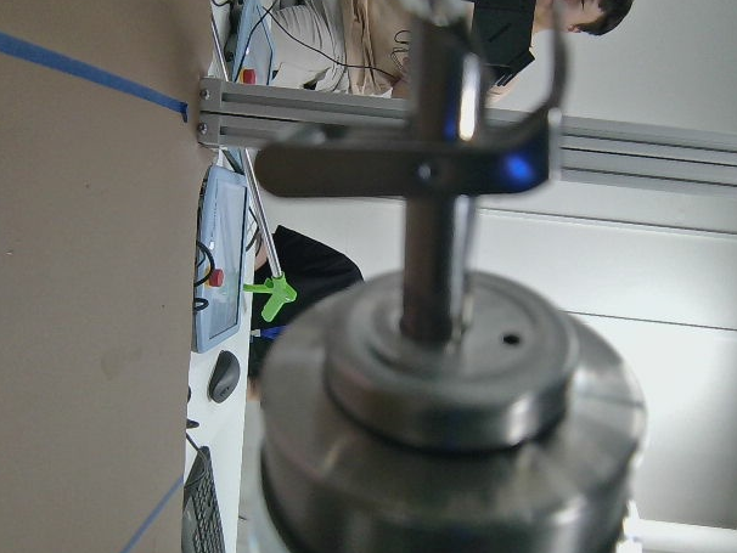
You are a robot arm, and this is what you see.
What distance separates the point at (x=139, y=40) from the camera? It's about 42.8cm away.
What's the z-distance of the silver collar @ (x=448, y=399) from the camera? I'd say 11.7cm.
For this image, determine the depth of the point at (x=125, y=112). The point at (x=125, y=112) sits about 42.0cm away.
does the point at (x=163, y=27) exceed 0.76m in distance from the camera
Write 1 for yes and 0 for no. 0
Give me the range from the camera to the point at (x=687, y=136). About 53.5cm from the camera.
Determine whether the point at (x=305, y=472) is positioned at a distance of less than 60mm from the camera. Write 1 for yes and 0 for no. 0
